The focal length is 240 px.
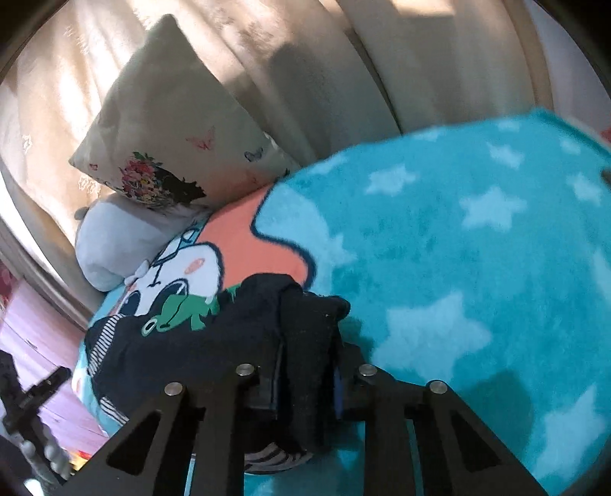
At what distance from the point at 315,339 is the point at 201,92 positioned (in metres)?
0.291

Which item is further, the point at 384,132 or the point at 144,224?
the point at 144,224

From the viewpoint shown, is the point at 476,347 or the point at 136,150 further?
the point at 136,150

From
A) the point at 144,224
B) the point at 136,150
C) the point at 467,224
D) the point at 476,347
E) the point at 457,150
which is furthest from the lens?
the point at 144,224

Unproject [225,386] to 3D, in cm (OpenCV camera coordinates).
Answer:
(-2.6, 4.1, 6.8)

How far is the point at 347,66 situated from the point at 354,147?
123mm

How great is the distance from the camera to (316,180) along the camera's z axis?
283mm

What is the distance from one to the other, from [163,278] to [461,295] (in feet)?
1.265

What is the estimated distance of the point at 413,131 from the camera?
285 millimetres

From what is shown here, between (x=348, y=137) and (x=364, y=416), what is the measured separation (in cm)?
34.7

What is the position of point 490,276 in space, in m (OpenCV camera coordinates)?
(0.110, 0.008, 0.105)

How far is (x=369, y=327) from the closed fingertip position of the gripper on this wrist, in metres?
0.038

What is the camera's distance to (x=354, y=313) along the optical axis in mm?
142

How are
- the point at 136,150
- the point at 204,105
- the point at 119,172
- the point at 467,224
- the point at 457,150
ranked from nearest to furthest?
the point at 467,224
the point at 457,150
the point at 204,105
the point at 136,150
the point at 119,172

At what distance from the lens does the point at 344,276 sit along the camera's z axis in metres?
0.168

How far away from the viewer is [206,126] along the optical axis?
246 mm

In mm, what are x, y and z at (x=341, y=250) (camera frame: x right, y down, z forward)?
(32, -10, 187)

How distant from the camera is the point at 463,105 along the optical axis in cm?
23.3

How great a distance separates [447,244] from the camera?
0.450 feet

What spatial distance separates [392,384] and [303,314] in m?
0.055

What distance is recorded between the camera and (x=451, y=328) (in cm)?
10.1

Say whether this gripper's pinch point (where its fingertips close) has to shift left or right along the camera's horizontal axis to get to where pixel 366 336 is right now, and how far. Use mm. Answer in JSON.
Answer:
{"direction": "right", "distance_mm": 36}

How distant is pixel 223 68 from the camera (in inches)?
9.11

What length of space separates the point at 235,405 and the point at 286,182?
29.8 centimetres

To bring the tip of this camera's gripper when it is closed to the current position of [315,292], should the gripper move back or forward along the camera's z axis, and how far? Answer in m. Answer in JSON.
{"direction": "forward", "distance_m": 0.042}

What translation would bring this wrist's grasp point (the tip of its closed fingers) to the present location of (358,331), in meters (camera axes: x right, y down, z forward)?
(0.032, 0.004, 0.003)
